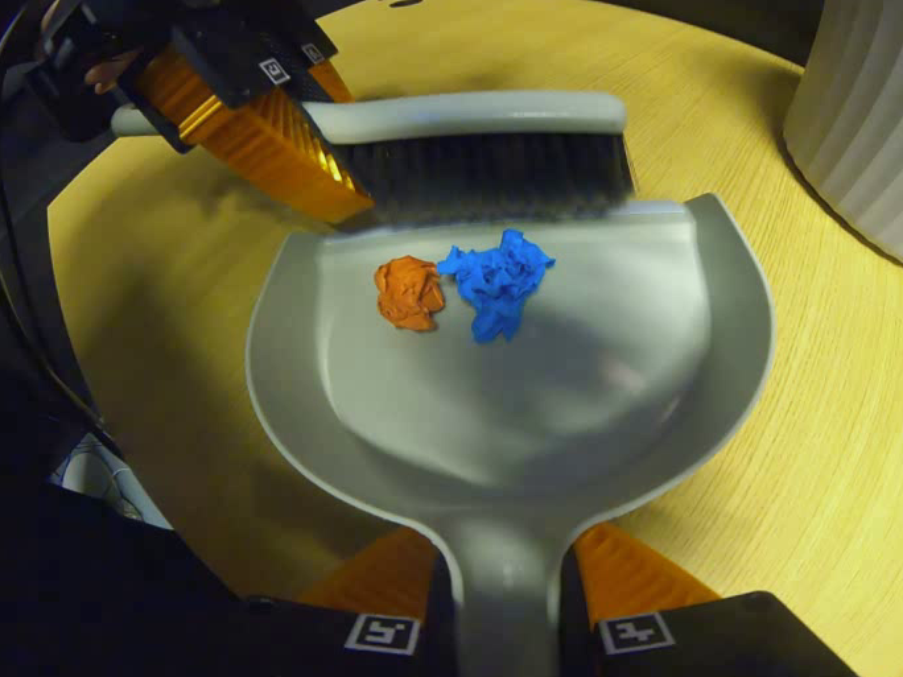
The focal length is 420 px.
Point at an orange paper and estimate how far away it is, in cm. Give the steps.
Position in the image: (408, 293)
Endpoints: (376, 301), (439, 288)
Size in pixels = sqrt((439 - 376)^2 + (301 - 288)^2) = 64 px
True size ≈ 2.7 cm
Distance = focal length * true size / size in pixels = 420 * 2.7 / 64 = 17.7 cm
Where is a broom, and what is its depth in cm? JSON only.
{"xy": [477, 152], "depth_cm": 15.4}
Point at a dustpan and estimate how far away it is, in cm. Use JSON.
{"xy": [503, 409], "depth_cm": 15.0}
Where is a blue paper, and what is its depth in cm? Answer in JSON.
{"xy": [497, 277], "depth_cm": 16.5}
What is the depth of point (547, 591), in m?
0.086
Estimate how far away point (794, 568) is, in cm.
11.6
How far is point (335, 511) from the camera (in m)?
0.152
